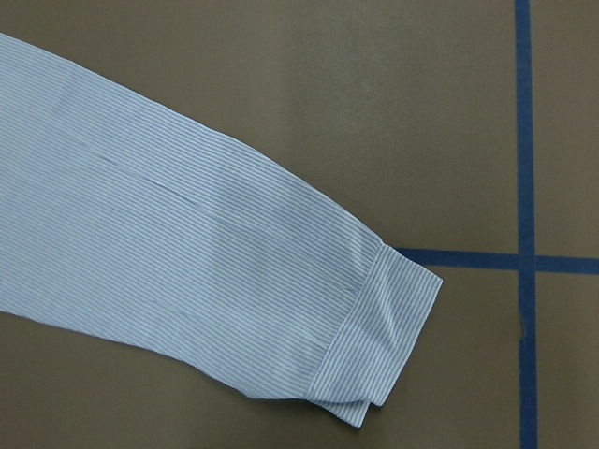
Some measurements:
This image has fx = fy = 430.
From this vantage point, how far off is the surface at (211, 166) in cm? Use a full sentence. Along the camera's viewing axis, the surface at (211, 166) is 29.3 centimeters out.
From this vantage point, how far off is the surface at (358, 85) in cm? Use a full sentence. Along the camera's viewing axis, the surface at (358, 85) is 29.3 centimeters out.
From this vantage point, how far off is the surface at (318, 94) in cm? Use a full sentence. Along the camera's viewing axis, the surface at (318, 94) is 29.4 centimeters out.
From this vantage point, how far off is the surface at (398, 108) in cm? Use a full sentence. Along the camera's viewing axis, the surface at (398, 108) is 28.8 centimeters out.
